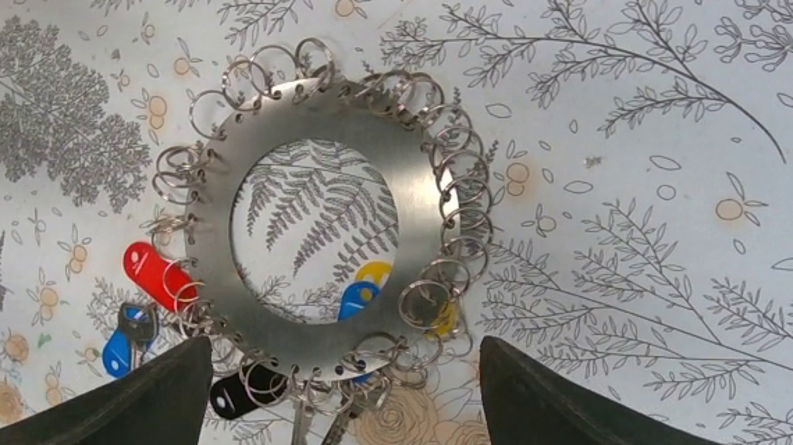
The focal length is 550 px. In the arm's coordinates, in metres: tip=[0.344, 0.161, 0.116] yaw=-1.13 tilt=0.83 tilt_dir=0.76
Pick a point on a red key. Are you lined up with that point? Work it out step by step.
Red key: pixel (157, 274)
Going straight down, the gripper lands at: (417, 304)
Gap right in the image ≈ -0.141 m
Gap up in the image ≈ 0.008 m
Image right, in the arm's axes = (cos(yaw), sin(yaw)) = (cos(-1.13), sin(-1.13)) = (0.427, -0.904)
Image up, in the arm's axes = (-sin(yaw), cos(yaw)) = (0.904, 0.427)
Move = gap right · image right + gap up · image up = -0.141 · (0.427, -0.904) + 0.008 · (0.904, 0.427) = (-0.053, 0.131) m
Goal = tip + move = (0.344, 0.161) + (-0.053, 0.131) = (0.291, 0.292) m
Distance to move = √((-0.053)² + 0.131²) = 0.141 m
Lined up (within 0.02 m)? 0.141 ≥ 0.02, so no
